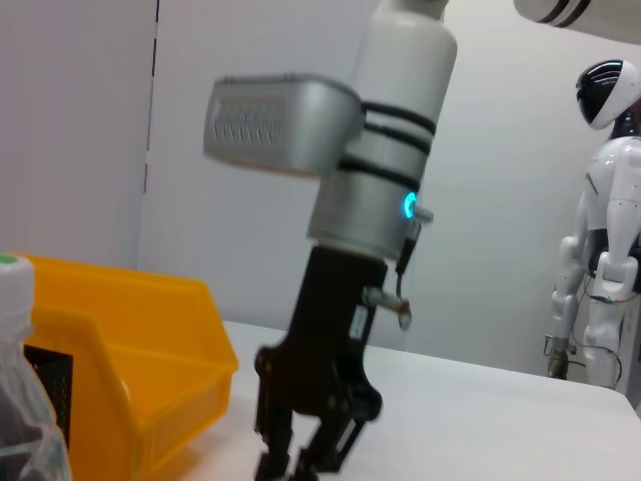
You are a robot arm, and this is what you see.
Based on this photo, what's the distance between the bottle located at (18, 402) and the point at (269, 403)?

21.7 cm

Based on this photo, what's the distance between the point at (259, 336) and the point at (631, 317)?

143.3 cm

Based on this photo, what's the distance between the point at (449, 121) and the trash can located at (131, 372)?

225.0 cm

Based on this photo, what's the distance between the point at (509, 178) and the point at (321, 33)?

186.0 cm

